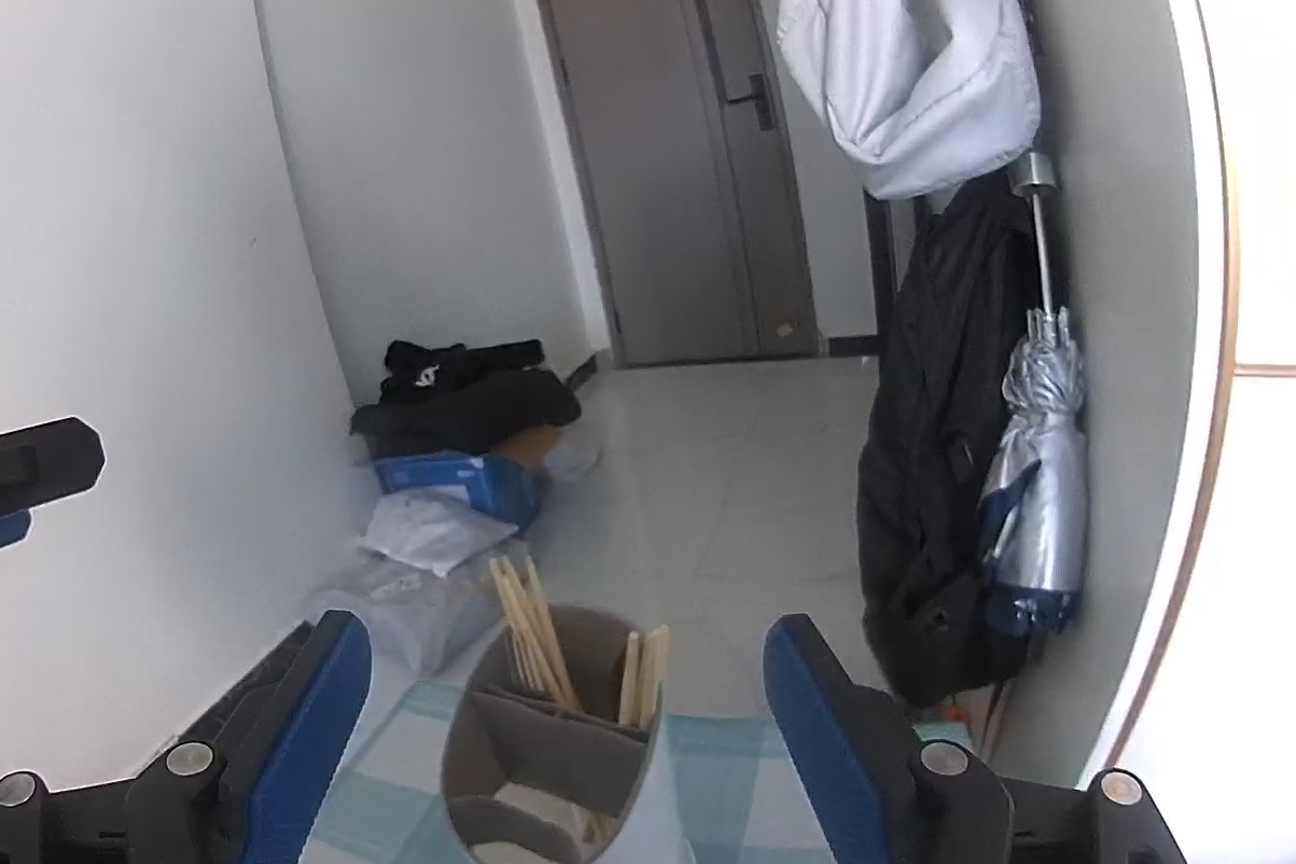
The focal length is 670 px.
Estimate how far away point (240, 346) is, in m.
1.18
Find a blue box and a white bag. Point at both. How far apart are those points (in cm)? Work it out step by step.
Blue box: pixel (496, 487), depth: about 148.5 cm
White bag: pixel (920, 122), depth: about 34.5 cm
Offset across the image: about 48.9 cm
Depth offset = 148.5 - 34.5 = 114.0 cm
Straight-line distance = sqrt(offset across the image^2 + depth offset^2) = sqrt(48.9^2 + 114.0^2) = 124.0 cm
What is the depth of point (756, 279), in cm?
239.4
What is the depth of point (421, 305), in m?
1.74
